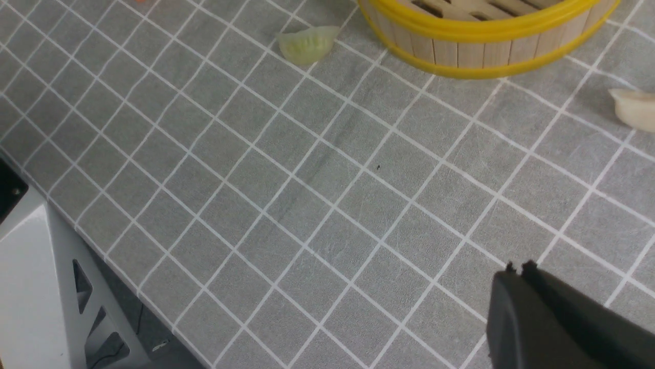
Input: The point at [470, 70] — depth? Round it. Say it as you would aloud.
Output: thirty-six centimetres
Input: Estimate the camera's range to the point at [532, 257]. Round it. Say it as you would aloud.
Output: thirty-three centimetres
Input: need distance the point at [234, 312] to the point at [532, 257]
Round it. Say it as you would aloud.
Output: twenty-three centimetres
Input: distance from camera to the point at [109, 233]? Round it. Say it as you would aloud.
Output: forty-two centimetres
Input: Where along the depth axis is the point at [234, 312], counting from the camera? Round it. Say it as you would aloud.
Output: thirty-seven centimetres
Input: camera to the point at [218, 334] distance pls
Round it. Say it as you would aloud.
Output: thirty-seven centimetres
